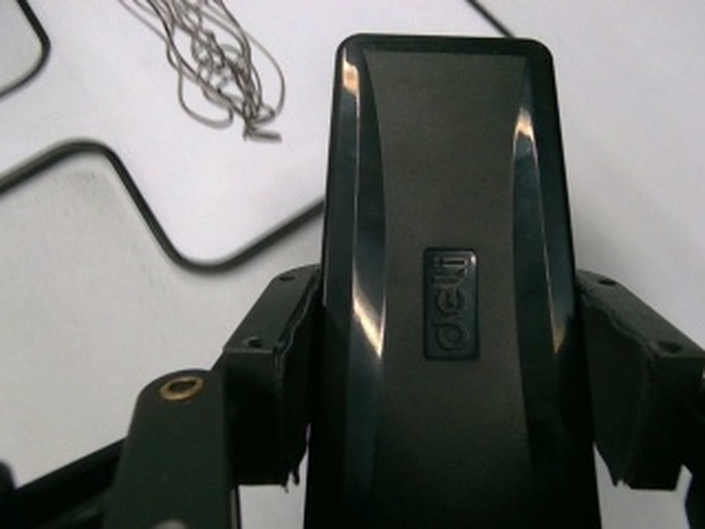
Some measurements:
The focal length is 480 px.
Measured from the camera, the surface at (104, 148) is 19.6 centimetres away.
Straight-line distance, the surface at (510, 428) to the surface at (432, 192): 4.0 centimetres.
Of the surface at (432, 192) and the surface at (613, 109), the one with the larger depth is the surface at (613, 109).
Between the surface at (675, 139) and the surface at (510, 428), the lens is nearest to the surface at (510, 428).
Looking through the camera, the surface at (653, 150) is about 17.6 centimetres away.
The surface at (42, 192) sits 19.6 centimetres from the camera.
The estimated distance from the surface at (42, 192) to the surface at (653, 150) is 23.8 centimetres.
